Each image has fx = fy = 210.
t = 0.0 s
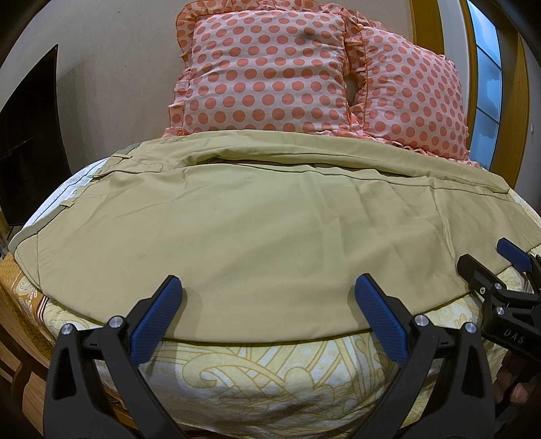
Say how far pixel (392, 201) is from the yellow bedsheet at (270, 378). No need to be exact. My estimate is 198 millimeters.
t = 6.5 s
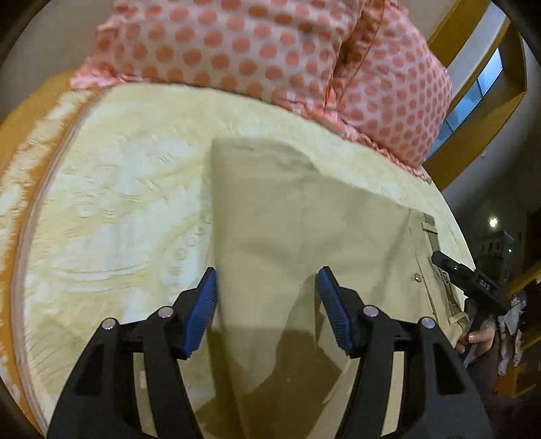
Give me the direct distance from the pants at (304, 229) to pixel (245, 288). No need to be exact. About 69 millimeters apart.
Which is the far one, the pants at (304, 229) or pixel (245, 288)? That would be the pants at (304, 229).
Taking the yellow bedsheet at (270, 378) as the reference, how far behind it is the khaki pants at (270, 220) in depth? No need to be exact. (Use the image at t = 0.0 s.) Around 95 millimeters deeper.
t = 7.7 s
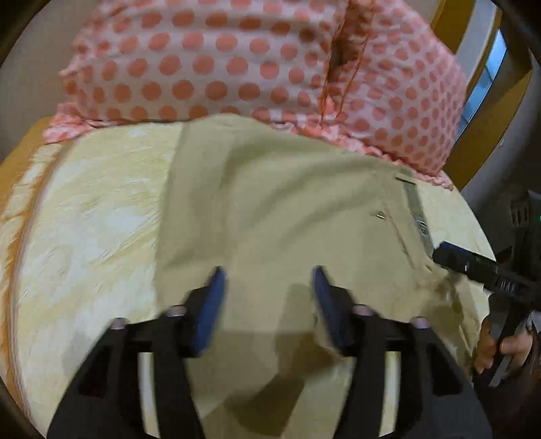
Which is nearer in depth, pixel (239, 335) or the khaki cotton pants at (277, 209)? It looks like pixel (239, 335) is nearer.
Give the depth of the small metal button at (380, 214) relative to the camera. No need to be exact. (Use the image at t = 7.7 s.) Approximately 205 millimeters.
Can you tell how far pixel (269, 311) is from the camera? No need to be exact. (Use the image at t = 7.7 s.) The camera is 132 millimeters from pixel (269, 311).
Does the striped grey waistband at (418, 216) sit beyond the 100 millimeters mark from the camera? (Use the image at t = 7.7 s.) Yep
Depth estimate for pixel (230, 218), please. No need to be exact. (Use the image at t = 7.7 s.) Approximately 150 millimeters.
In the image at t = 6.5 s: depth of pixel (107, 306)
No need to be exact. The camera is 80 millimeters from pixel (107, 306).
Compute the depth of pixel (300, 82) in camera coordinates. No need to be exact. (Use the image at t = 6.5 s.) About 287 millimeters.
